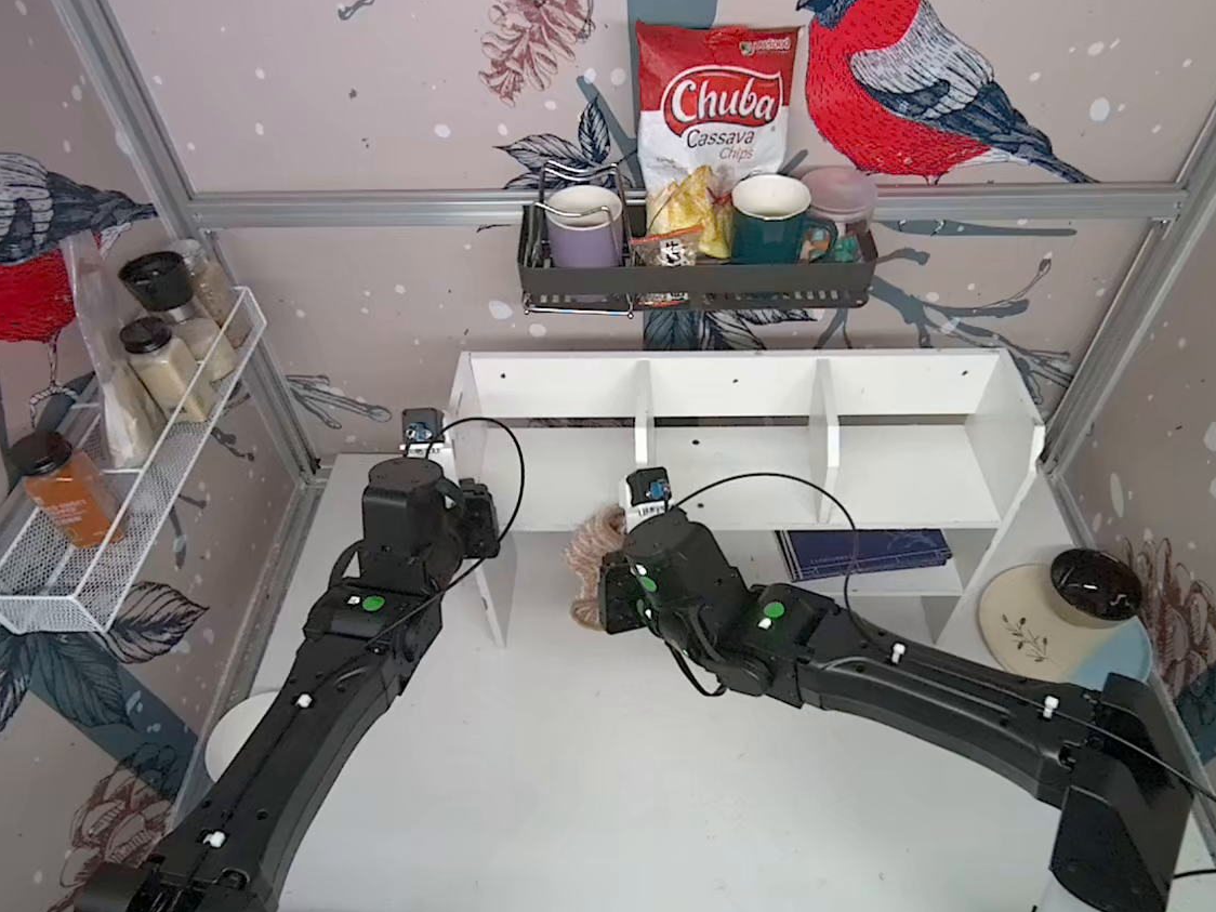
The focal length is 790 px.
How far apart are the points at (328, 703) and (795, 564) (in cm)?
56.8
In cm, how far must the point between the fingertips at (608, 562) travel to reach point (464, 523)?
16.1
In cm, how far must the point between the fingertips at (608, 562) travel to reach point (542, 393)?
20.6
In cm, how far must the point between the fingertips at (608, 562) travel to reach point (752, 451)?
21.9
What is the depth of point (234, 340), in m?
0.89
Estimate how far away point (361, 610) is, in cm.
57.5
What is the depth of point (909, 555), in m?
0.93
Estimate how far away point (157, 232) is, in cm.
93.5
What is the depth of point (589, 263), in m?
0.85
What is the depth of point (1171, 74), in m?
0.86
